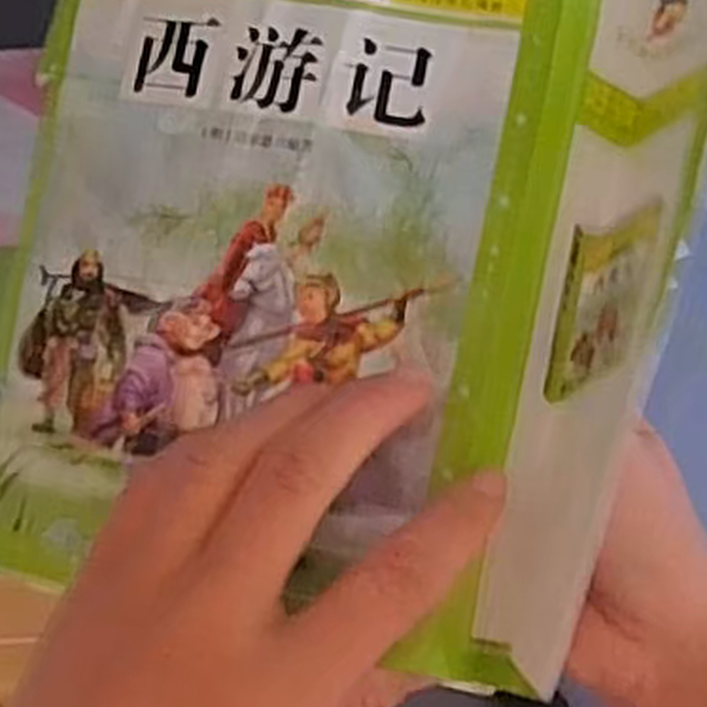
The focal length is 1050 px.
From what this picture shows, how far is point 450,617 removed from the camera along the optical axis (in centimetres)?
27.3

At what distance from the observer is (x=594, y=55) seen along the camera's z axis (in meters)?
0.312

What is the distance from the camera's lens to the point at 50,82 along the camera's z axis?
13.45 inches

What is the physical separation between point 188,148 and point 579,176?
0.388 feet

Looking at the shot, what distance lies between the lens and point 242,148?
1.036ft

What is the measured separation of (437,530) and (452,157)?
4.49 inches

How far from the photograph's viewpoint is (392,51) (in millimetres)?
314

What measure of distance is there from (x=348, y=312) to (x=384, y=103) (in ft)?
0.212

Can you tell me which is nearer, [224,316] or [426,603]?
[426,603]

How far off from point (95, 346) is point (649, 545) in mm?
173

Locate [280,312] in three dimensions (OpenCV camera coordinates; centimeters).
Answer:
(-2.1, -1.2, 30.6)

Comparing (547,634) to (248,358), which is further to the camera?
(248,358)

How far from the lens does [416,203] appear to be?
1.000 ft

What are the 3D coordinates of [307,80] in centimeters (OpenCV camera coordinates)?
(-1.4, -8.2, 31.5)

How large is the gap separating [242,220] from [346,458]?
3.97 inches

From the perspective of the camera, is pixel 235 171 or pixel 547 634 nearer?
pixel 547 634

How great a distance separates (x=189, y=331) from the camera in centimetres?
31.1

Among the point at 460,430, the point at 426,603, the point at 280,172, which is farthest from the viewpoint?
the point at 280,172

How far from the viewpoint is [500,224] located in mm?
293

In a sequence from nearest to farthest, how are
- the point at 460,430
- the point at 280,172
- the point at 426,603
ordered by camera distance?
the point at 426,603 < the point at 460,430 < the point at 280,172

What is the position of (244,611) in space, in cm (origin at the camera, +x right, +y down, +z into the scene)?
(-2.3, 5.5, 23.2)

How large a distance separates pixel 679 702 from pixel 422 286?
142mm

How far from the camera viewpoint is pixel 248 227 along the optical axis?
0.311 metres
